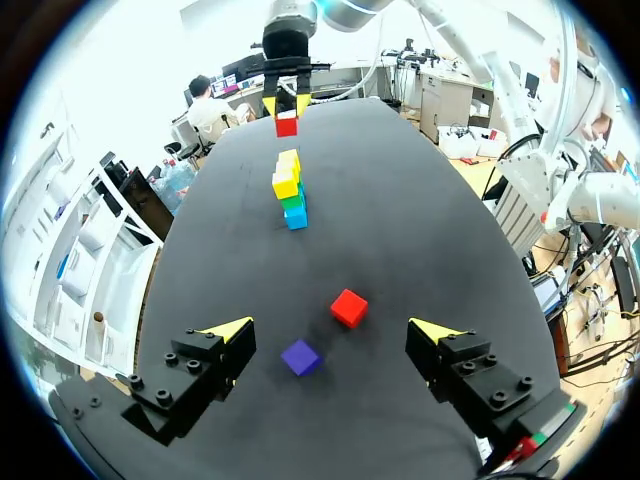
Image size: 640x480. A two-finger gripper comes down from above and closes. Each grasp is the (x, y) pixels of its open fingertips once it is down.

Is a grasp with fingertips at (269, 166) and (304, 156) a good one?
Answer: No

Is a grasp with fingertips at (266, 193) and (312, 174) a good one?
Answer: Yes

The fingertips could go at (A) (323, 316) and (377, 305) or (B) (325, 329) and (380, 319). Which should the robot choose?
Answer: A

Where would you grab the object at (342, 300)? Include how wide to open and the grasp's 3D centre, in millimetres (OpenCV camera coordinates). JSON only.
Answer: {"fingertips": [[332, 300], [368, 323]], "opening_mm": 54, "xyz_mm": [24, 80, 242]}

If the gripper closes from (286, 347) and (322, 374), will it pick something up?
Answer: Yes

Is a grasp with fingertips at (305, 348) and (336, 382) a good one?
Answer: No

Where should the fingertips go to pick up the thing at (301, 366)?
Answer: [[290, 343], [321, 375]]

